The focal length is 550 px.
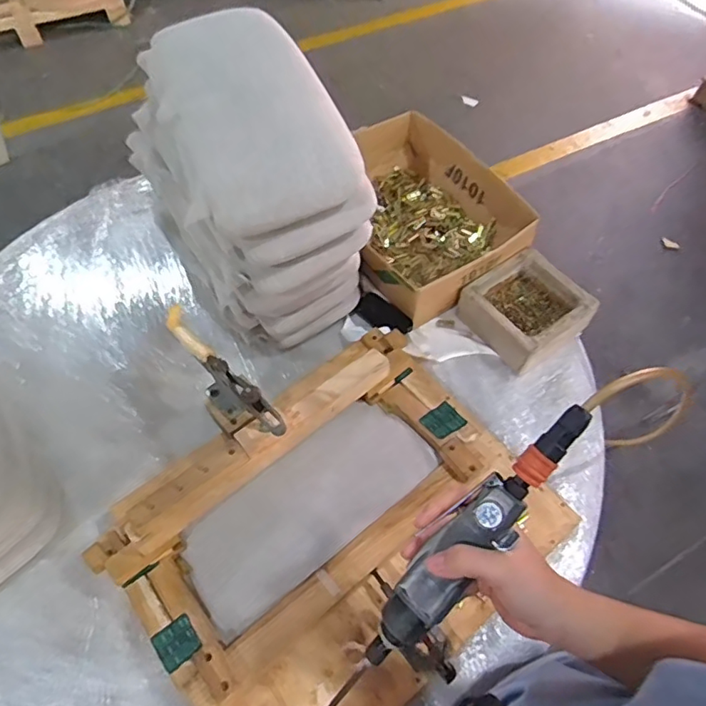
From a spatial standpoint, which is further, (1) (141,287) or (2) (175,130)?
(1) (141,287)

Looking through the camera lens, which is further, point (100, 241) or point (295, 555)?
point (100, 241)

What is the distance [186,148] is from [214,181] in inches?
4.13

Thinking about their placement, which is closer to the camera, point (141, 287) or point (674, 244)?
point (141, 287)

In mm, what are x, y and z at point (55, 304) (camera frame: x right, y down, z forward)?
(-556, -90, 1018)

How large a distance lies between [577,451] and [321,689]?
495mm

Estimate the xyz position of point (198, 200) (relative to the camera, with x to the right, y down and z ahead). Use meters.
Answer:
(-0.185, -0.183, 0.652)

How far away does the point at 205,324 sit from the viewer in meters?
0.98

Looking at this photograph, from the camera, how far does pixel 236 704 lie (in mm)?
669

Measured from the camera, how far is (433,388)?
0.86m

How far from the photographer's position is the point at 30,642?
726 mm

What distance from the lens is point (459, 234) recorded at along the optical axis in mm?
1061

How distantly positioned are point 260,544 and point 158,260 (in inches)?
24.45

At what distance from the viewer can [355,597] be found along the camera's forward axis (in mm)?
727

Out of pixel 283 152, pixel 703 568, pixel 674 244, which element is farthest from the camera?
pixel 674 244

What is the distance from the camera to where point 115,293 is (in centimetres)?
103.1

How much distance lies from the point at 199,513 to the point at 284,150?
0.46 metres

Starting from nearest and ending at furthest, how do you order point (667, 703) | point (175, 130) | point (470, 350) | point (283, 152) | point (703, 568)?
1. point (667, 703)
2. point (283, 152)
3. point (175, 130)
4. point (470, 350)
5. point (703, 568)

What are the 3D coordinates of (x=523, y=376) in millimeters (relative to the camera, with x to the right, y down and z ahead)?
(282, 39, 900)

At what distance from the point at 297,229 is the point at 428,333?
376 millimetres

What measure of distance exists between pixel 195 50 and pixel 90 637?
84.0 centimetres

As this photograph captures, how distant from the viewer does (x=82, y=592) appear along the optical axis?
755 millimetres

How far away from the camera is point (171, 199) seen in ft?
2.73
